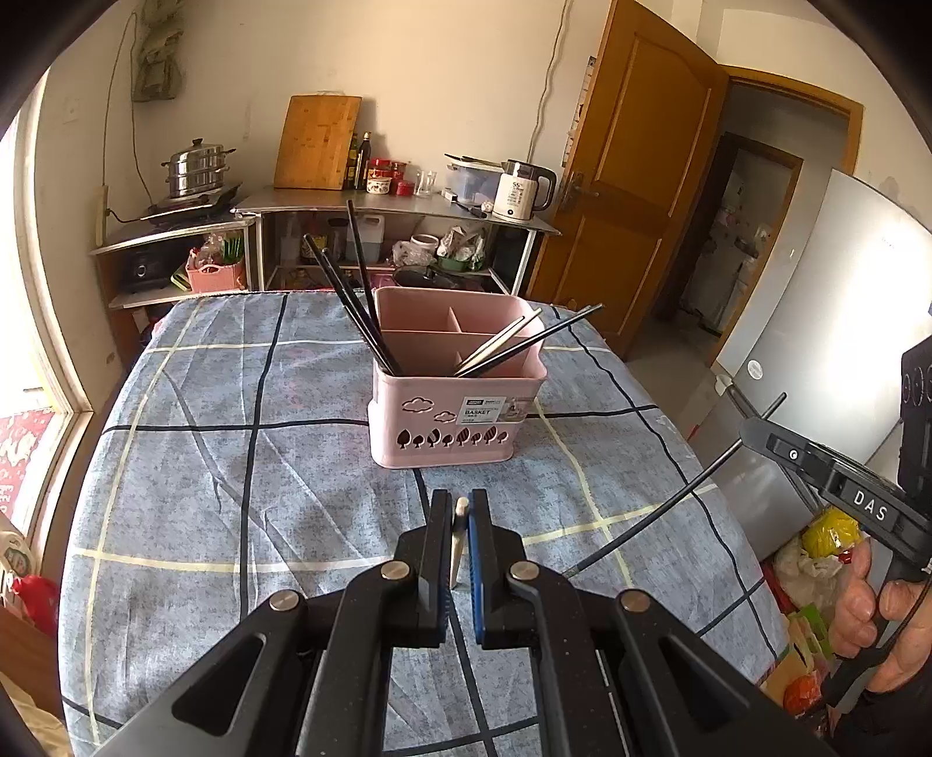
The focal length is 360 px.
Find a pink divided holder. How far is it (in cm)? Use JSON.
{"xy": [429, 416], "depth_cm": 30.7}
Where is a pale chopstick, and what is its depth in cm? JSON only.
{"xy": [487, 348], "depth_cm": 28.4}
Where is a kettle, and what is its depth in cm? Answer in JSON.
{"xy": [519, 185], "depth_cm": 109.8}
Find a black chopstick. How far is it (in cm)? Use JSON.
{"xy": [522, 345], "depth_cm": 25.8}
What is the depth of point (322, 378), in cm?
39.9
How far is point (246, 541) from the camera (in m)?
0.243
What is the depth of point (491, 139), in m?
1.302
